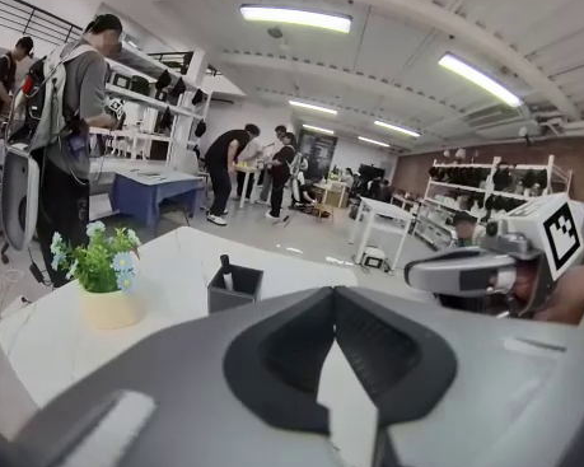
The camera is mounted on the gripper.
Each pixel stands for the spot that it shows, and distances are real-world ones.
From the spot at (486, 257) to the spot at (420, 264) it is 0.07 m.
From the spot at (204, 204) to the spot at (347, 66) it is 3.32 m.
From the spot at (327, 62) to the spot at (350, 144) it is 2.06 m.
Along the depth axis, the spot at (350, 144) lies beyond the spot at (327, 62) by 1.71 m.
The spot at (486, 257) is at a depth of 0.13 m.
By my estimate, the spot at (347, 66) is 2.36 m from the camera.
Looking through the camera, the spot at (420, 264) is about 0.17 m away.
